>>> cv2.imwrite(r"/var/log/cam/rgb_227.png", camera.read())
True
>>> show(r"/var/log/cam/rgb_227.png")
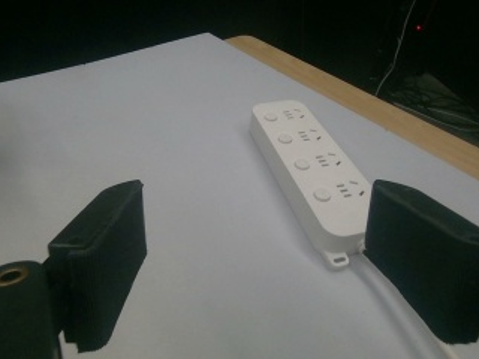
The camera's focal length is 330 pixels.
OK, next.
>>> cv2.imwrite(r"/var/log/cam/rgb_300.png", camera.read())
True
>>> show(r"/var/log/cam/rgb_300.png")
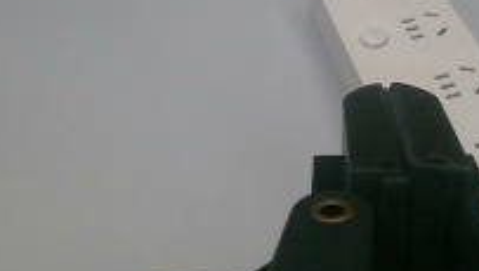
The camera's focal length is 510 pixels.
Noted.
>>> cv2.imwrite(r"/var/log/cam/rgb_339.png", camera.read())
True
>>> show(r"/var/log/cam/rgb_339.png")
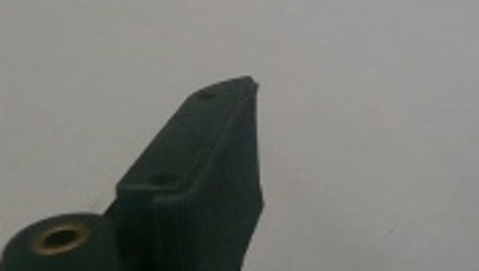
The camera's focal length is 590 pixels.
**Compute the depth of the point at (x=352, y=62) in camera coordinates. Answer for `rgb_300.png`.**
253 mm.

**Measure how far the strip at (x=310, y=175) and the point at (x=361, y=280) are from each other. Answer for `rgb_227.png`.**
100 mm.

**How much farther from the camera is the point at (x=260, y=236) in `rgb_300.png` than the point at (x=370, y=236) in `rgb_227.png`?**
143 mm.

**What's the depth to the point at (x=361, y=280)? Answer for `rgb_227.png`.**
271 mm.

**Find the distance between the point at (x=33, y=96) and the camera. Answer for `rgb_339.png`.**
234 mm.

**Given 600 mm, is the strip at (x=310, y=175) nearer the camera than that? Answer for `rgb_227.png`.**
Yes.

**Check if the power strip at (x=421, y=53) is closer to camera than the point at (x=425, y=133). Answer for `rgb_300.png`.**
No.

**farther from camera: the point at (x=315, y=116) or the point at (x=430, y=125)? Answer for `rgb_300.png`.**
The point at (x=315, y=116).

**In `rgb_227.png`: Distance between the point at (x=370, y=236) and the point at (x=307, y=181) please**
208 mm.

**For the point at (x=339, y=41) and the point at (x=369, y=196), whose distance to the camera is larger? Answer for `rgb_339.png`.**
The point at (x=339, y=41).

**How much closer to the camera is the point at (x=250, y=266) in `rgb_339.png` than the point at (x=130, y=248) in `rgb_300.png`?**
68 mm.

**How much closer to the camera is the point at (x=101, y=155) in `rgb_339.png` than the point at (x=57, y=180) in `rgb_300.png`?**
60 mm.

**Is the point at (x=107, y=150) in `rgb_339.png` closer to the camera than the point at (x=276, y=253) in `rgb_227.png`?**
Yes.

